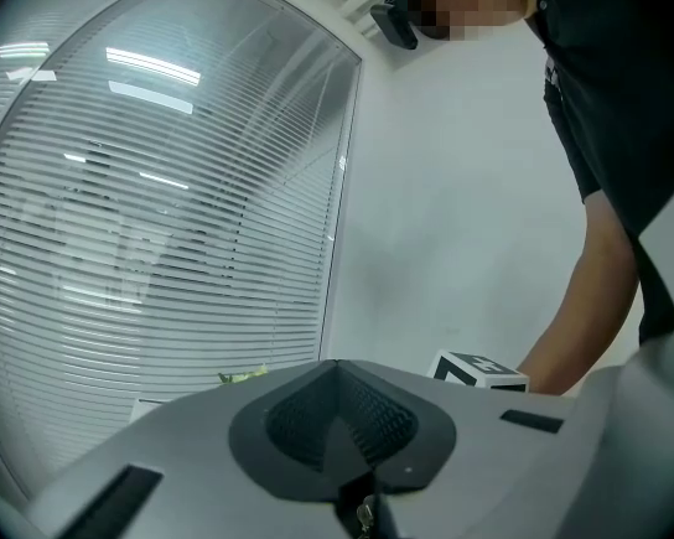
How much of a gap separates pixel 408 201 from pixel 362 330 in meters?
0.455

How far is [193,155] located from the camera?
1.179 ft

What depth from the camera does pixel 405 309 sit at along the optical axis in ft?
1.764

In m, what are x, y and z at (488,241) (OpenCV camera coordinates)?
(0.415, -0.078, 0.422)

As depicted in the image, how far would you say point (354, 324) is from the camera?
61.3 cm

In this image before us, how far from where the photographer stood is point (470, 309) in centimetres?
43.7

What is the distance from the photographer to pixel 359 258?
63.0 centimetres

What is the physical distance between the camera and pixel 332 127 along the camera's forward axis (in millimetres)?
622

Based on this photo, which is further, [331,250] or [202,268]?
[331,250]

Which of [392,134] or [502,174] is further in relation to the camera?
[392,134]

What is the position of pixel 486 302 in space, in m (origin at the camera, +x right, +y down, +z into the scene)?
(0.399, 0.091, 0.416)

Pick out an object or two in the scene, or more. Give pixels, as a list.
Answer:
- slatted blinds (131, 259)

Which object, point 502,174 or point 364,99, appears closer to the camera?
point 502,174

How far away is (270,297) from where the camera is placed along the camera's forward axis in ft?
1.667

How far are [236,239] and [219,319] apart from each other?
0.675ft

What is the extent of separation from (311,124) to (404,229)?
49.7 centimetres

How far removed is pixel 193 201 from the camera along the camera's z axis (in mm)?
374

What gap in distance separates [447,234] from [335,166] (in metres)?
0.454
